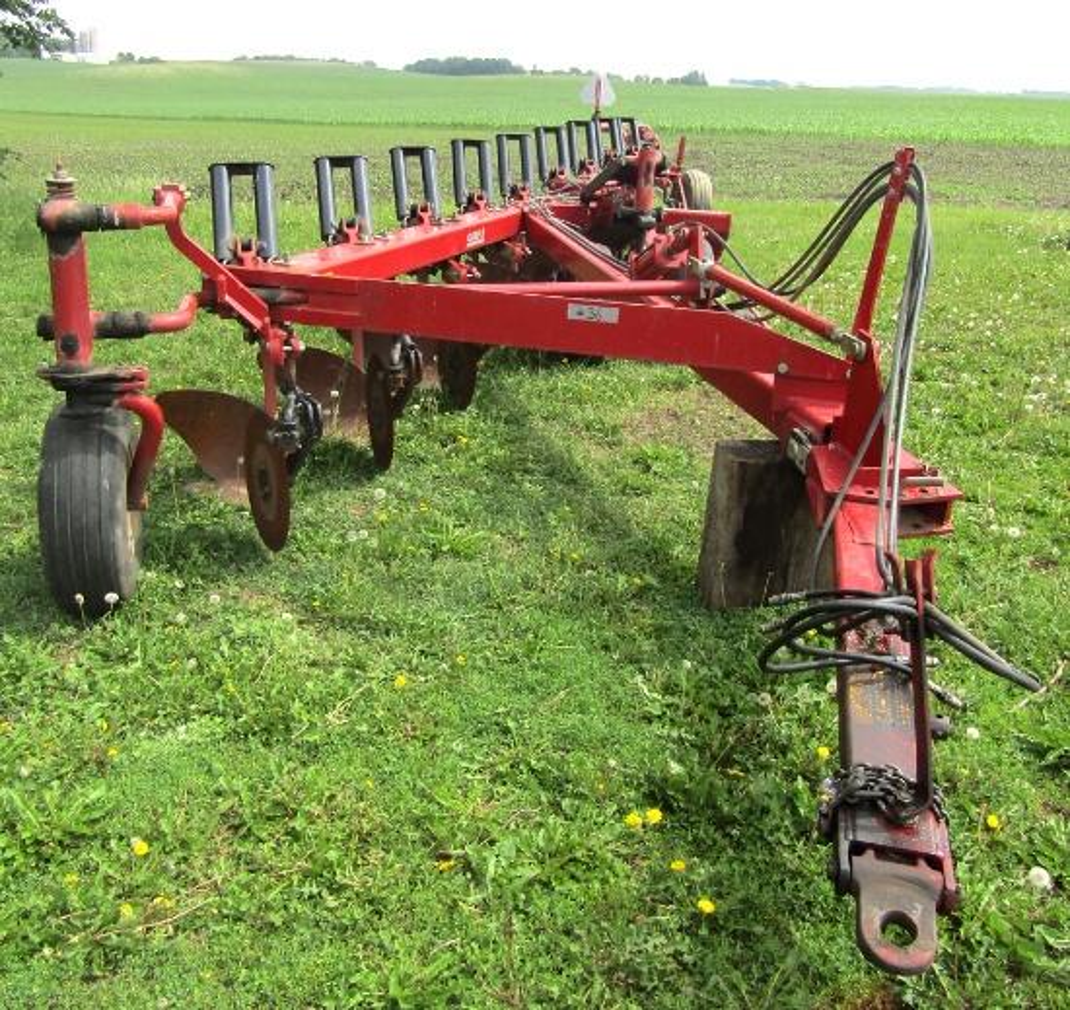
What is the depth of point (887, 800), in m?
1.729
